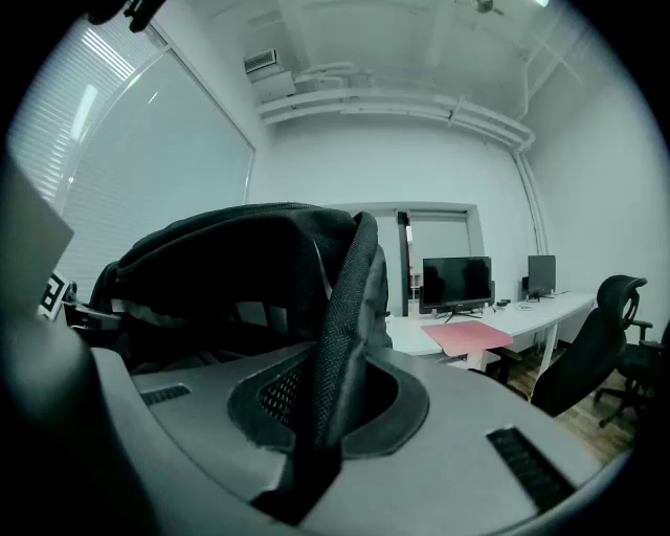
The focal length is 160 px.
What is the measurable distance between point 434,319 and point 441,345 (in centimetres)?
49.6

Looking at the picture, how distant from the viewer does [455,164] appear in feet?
4.269

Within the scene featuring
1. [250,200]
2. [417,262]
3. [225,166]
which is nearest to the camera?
[225,166]

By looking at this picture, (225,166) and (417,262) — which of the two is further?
(417,262)

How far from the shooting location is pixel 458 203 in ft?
4.202

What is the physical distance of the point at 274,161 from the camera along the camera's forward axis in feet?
5.010

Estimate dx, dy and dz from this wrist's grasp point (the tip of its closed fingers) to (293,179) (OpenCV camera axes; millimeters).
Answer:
(-411, -938, 1370)

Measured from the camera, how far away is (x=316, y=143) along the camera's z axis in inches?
58.61

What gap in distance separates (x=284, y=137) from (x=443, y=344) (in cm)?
243.1

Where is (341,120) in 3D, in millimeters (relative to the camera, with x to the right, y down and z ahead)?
(87, -1720, 1486)

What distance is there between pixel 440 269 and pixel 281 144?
6.823 ft

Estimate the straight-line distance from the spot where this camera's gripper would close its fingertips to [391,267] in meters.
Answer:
1.458

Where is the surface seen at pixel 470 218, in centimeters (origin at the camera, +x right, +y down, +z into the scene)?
(147.2, -51.6, 136.3)

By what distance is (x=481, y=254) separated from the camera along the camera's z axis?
1252mm

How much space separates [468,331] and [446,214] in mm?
1254

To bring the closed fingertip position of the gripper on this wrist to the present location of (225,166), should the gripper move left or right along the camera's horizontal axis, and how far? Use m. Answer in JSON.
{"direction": "left", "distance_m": 0.833}

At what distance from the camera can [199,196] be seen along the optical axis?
0.779m

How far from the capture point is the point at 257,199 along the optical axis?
1.387 metres

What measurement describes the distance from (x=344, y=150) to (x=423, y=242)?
1260 mm

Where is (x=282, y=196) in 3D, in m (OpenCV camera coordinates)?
(-0.526, -0.701, 1.474)

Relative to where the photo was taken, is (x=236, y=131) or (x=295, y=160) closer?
(x=236, y=131)

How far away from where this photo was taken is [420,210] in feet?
4.826

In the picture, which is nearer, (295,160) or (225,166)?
(225,166)

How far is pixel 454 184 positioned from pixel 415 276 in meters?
1.058

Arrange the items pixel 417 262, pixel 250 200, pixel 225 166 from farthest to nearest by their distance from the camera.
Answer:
pixel 417 262 → pixel 250 200 → pixel 225 166

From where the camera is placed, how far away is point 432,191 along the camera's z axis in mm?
1313

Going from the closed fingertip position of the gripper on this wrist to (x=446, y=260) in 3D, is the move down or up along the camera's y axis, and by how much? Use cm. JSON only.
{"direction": "up", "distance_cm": 9.5}
